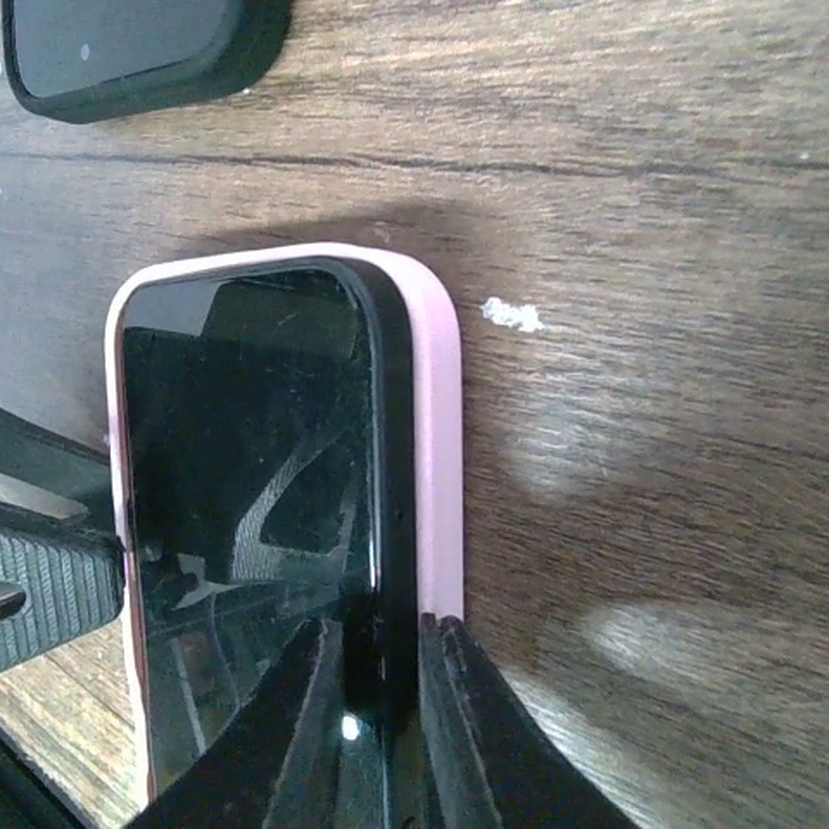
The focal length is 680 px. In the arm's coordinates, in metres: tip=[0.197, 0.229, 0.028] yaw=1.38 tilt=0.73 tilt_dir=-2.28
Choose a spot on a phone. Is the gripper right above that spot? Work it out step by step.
Phone: pixel (287, 379)
Where the gripper would land: (380, 657)
Error right in the image ≈ -0.015 m
Error up in the image ≈ 0.039 m
Image right, in the arm's axes = (cos(yaw), sin(yaw)) = (cos(1.38), sin(1.38)) = (0.190, 0.982)
Image up, in the arm's axes = (-sin(yaw), cos(yaw)) = (-0.982, 0.190)
Move = error right × image right + error up × image up = -0.015 × (0.190, 0.982) + 0.039 × (-0.982, 0.190) = (-0.041, -0.007) m
New position = tip + move = (0.197, 0.229) + (-0.041, -0.007) = (0.156, 0.222) m
Length of the move = √((-0.041)² + (-0.007)²) = 0.042 m
Lined up (within 0.02 m)? 0.042 ≥ 0.02, so no
